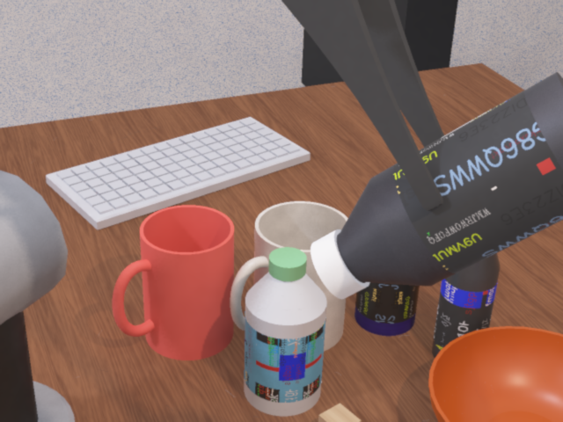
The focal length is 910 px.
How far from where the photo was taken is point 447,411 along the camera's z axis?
0.749 meters

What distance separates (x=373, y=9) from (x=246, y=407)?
1.412 ft

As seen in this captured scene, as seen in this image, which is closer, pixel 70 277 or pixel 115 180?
pixel 70 277

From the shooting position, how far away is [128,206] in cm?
103.2

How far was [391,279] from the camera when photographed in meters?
0.405

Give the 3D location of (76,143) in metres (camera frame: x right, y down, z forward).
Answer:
(-0.267, -0.088, 1.193)

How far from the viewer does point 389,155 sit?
3.914 feet

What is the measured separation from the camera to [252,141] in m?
1.175

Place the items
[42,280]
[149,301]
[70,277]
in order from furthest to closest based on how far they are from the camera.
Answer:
[70,277] > [149,301] > [42,280]

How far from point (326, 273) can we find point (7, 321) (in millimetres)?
295

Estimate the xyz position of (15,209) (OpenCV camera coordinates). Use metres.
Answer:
(-0.177, -0.001, 0.609)

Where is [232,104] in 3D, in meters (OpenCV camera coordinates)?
(-0.070, -0.154, 1.318)

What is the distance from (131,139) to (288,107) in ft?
0.782

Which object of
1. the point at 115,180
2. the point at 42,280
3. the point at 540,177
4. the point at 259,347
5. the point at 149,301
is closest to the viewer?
the point at 540,177

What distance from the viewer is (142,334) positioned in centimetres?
81.6

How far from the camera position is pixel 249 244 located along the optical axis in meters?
0.996

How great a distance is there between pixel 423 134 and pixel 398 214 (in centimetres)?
6.6

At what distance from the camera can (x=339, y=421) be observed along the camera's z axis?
0.743m

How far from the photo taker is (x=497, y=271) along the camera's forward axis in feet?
2.570

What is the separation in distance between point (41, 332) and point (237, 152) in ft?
1.283

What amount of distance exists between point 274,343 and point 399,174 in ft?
1.182

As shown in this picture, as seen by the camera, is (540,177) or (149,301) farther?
(149,301)

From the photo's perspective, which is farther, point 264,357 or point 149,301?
point 149,301
